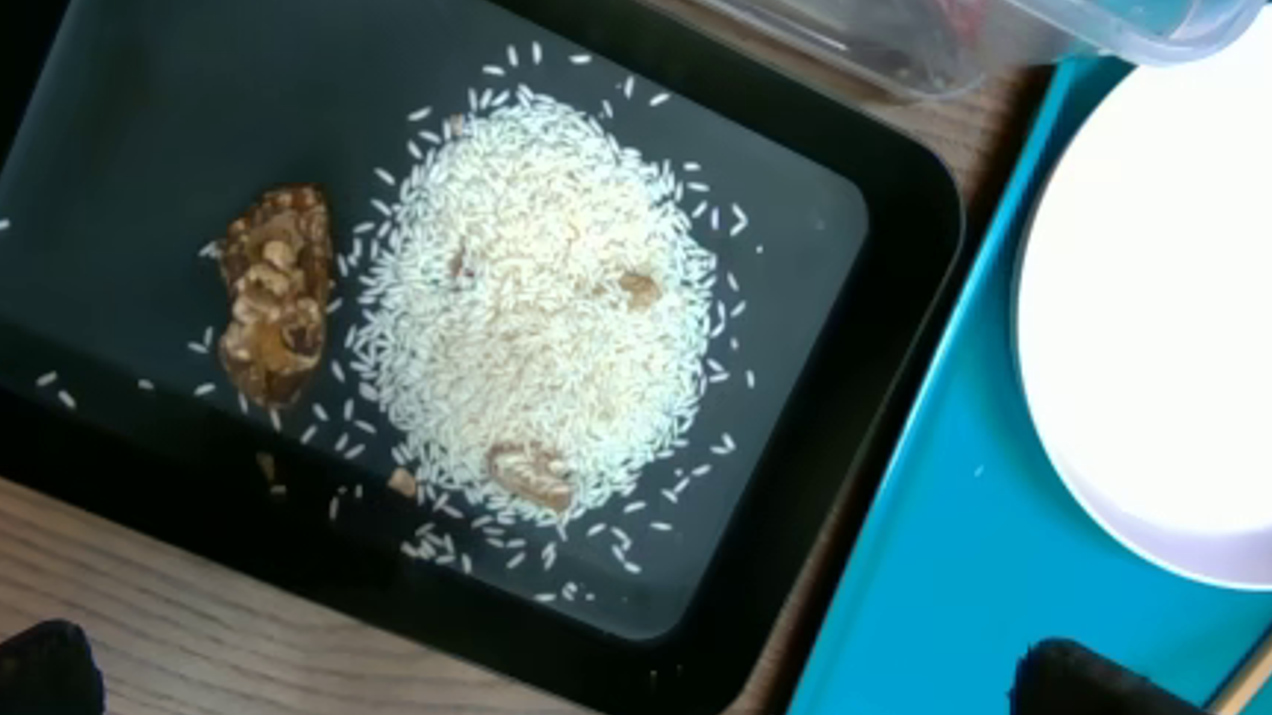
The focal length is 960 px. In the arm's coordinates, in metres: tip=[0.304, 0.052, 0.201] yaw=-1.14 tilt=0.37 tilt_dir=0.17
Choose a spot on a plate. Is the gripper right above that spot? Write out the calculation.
Plate: pixel (1252, 325)
Spot straight below the gripper: (490, 382)
Error right in the image ≈ 0.254 m
Error up in the image ≈ 0.020 m
Image right, in the arm's axes = (cos(yaw), sin(yaw)) = (cos(-1.14), sin(-1.14)) = (0.418, -0.909)
Image up, in the arm's axes = (-sin(yaw), cos(yaw)) = (0.909, 0.418)
Move = error right × image right + error up × image up = 0.254 × (0.418, -0.909) + 0.020 × (0.909, 0.418) = (0.124, -0.223) m
Target = tip + move = (0.304, 0.052) + (0.124, -0.223) = (0.428, -0.171) m
Distance to move = √(0.124² + (-0.223)²) = 0.255 m
Lined up (within 0.02 m)? 0.255 ≥ 0.02, so no
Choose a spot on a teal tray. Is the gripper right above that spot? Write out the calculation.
Teal tray: pixel (984, 572)
Spot straight below the gripper: (490, 382)
Error right in the image ≈ 0.168 m
Error up in the image ≈ -0.066 m
Image right, in the arm's axes = (cos(yaw), sin(yaw)) = (cos(-1.14), sin(-1.14)) = (0.418, -0.909)
Image up, in the arm's axes = (-sin(yaw), cos(yaw)) = (0.909, 0.418)
Move = error right × image right + error up × image up = 0.168 × (0.418, -0.909) + (-0.066) × (0.909, 0.418) = (0.010, -0.180) m
Target = tip + move = (0.304, 0.052) + (0.010, -0.180) = (0.314, -0.128) m
Distance to move = √(0.010² + (-0.180)²) = 0.180 m
Lined up (within 0.02 m)? 0.180 ≥ 0.02, so no
